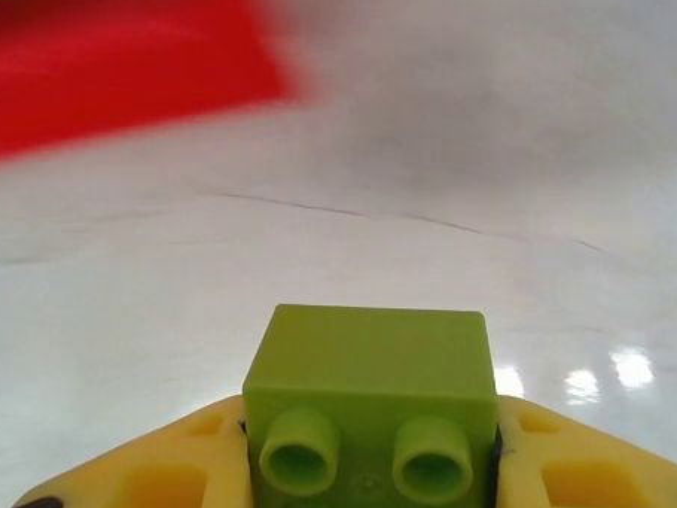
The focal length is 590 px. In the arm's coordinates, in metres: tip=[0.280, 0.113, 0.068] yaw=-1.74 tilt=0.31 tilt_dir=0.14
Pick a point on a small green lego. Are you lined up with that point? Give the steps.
Small green lego: at (371, 411)
Where the gripper would land: (372, 432)
Error right in the picture ≈ 0.002 m
Error up in the picture ≈ 0.014 m
Picture right, in the arm's axes = (cos(yaw), sin(yaw)) = (cos(-1.74), sin(-1.74)) = (-0.168, -0.986)
Picture up, in the arm's axes = (-sin(yaw), cos(yaw)) = (0.986, -0.168)
Move = error right × picture right + error up × picture up = 0.002 × (-0.168, -0.986) + 0.014 × (0.986, -0.168) = (0.013, -0.004) m
New position = tip + move = (0.280, 0.113) + (0.013, -0.004) = (0.293, 0.109) m
Length of the move = √(0.013² + (-0.004)²) = 0.014 m
Lined up (within 0.02 m)? 0.014 < 0.02, so yes
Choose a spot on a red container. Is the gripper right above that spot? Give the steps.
Red container: at (60, 61)
Where the gripper would land: (372, 432)
Error right in the picture ≈ -0.057 m
Error up in the picture ≈ 0.059 m
Picture right, in the arm's axes = (cos(yaw), sin(yaw)) = (cos(-1.74), sin(-1.74)) = (-0.168, -0.986)
Picture up, in the arm's axes = (-sin(yaw), cos(yaw)) = (0.986, -0.168)
Move = error right × picture right + error up × picture up = -0.057 × (-0.168, -0.986) + 0.059 × (0.986, -0.168) = (0.068, 0.046) m
New position = tip + move = (0.280, 0.113) + (0.068, 0.046) = (0.348, 0.159) m
Length of the move = √(0.068² + 0.046²) = 0.082 m
Lined up (within 0.02 m)? 0.082 ≥ 0.02, so no
